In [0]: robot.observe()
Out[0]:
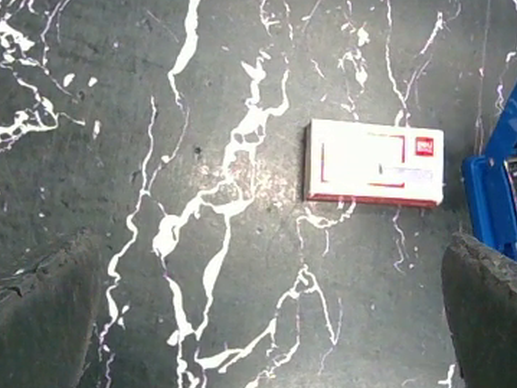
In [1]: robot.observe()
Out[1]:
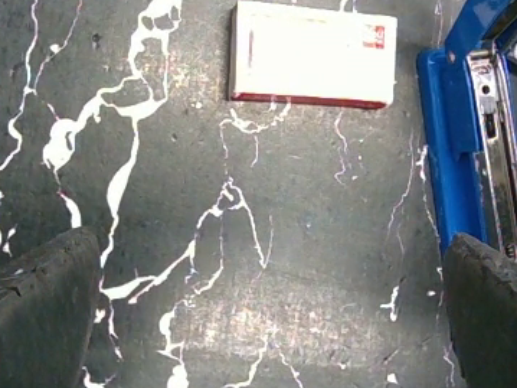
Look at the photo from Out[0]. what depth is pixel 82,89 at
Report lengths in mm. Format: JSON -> {"result_mm": 312}
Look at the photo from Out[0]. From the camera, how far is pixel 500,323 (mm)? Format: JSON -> {"result_mm": 110}
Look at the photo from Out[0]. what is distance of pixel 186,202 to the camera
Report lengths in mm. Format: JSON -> {"result_mm": 312}
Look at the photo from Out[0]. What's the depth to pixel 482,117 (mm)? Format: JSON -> {"result_mm": 335}
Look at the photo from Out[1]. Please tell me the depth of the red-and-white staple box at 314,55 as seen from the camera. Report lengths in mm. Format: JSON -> {"result_mm": 253}
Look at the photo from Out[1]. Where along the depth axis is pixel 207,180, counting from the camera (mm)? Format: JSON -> {"result_mm": 264}
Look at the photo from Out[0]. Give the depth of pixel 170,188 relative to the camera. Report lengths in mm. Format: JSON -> {"result_mm": 312}
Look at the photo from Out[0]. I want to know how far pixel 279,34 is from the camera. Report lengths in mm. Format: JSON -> {"result_mm": 327}
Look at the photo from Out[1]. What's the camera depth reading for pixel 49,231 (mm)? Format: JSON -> {"result_mm": 253}
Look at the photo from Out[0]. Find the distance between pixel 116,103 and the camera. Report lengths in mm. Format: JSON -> {"result_mm": 313}
